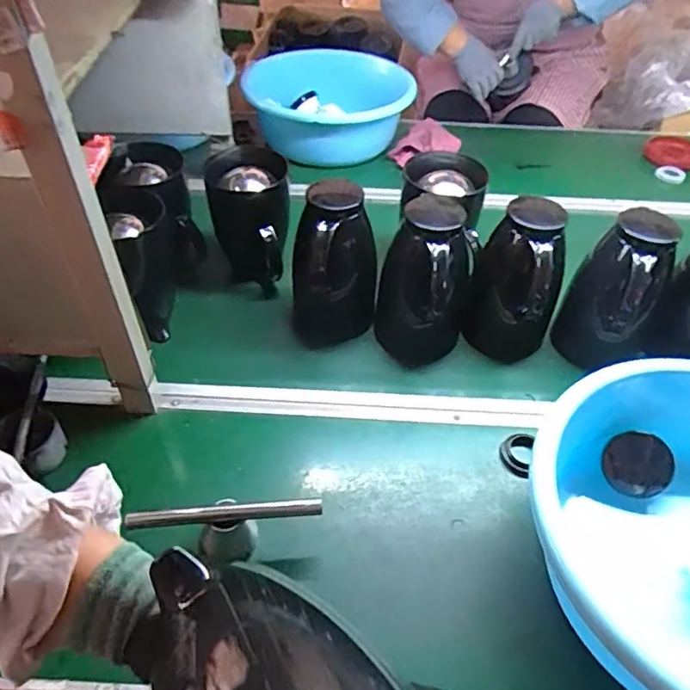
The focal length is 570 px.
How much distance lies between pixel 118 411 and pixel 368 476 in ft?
1.081

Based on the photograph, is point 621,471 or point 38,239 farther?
point 621,471

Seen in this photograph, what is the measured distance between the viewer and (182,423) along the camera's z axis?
72.3 cm

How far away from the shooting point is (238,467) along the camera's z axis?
68.9 cm

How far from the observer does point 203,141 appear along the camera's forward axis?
97.8 cm

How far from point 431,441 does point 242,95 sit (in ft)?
2.425

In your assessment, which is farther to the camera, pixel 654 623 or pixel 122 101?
pixel 122 101

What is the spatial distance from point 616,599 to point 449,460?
0.228 m

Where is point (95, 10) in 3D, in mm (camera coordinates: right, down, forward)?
(-315, -422, 720)

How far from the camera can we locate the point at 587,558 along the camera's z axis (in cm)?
64.0

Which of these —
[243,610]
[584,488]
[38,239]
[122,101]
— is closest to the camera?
[243,610]

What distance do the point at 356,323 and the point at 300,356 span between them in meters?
0.101

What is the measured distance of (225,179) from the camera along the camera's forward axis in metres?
0.791

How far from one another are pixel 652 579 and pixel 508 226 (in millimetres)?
442

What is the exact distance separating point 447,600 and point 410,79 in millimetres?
925

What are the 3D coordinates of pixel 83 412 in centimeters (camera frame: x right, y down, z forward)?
(-33.3, 8.6, 72.5)

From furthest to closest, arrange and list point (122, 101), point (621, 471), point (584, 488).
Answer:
point (122, 101), point (621, 471), point (584, 488)

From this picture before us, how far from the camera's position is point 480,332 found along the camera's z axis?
822 millimetres

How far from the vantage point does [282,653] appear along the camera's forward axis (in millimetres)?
318

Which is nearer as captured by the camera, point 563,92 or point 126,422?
point 126,422

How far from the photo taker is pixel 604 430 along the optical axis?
0.665m

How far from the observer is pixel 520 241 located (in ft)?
2.418

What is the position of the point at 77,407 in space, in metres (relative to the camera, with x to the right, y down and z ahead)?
(-0.343, 0.080, 0.730)
